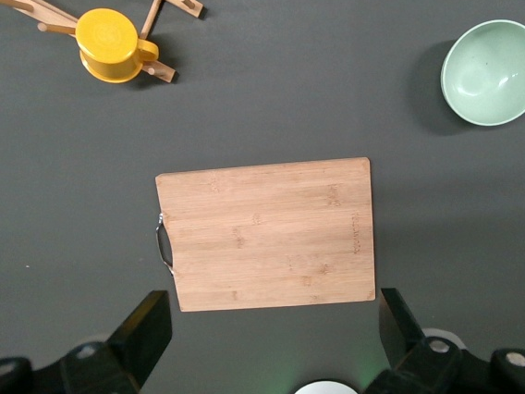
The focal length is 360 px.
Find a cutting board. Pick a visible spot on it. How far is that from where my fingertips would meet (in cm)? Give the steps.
Where the fingertips would meet: pixel (276, 312), depth: about 16.4 cm
Cutting board: pixel (278, 235), depth: about 56.8 cm
Forward = object depth - fingertip depth = 56.8 - 16.4 = 40.4 cm
Right of the fingertips: about -2.1 cm
Down from the fingertips: about 3.0 cm
Straight-line distance = sqrt(forward^2 + right^2 + down^2) = sqrt(40.4^2 + (-2.1)^2 + 3.0^2) = 40.6 cm
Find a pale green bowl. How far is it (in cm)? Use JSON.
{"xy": [494, 70], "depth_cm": 50.4}
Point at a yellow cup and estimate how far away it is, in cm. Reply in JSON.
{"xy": [114, 55], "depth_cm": 42.3}
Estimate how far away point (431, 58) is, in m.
0.514
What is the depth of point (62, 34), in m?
0.520
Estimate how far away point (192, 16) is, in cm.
51.0
